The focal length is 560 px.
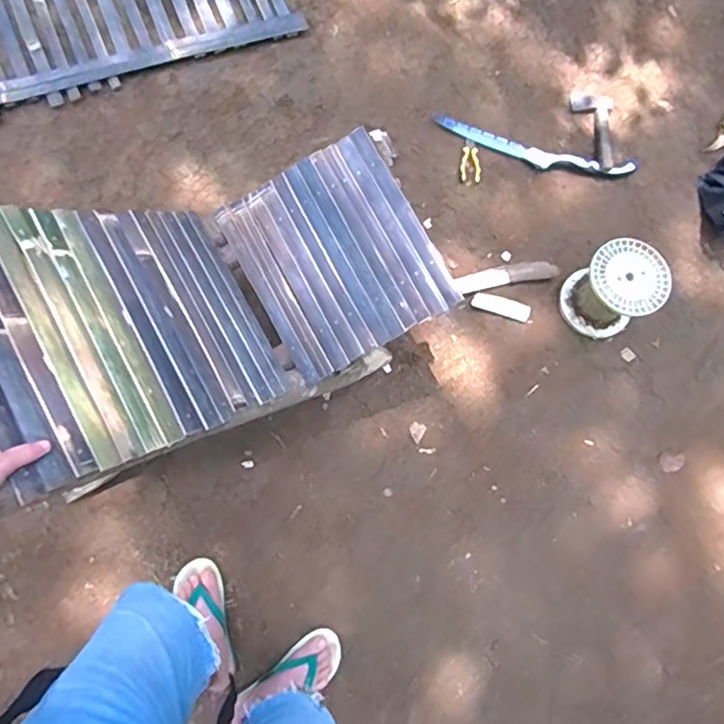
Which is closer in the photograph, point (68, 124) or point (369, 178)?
point (369, 178)

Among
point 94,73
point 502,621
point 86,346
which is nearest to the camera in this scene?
point 86,346

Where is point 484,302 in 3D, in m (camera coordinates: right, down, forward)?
(0.322, -0.156, 1.462)

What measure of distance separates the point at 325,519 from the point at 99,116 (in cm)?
116.6

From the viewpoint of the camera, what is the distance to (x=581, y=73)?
5.387 ft

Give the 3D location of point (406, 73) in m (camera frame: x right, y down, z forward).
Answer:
(0.127, -0.815, 1.571)

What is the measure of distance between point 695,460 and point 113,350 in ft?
4.66

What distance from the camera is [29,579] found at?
49.65 inches

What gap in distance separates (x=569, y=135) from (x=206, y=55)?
102.6 cm

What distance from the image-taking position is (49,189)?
137.4cm

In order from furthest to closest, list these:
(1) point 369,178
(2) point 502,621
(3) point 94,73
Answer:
(3) point 94,73 → (2) point 502,621 → (1) point 369,178

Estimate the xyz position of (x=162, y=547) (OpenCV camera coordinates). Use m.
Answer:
(-0.450, 0.419, 1.288)

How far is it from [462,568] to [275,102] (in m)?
1.29

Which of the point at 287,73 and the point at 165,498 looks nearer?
the point at 165,498

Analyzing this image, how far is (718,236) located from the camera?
62.46 inches

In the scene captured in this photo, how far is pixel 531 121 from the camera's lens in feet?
5.16

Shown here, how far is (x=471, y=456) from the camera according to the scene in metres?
1.39

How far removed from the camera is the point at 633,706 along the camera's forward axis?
4.296ft

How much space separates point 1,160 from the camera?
55.59 inches

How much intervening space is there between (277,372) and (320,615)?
61.1 cm

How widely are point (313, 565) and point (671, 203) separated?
1.39m

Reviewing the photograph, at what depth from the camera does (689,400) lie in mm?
1553
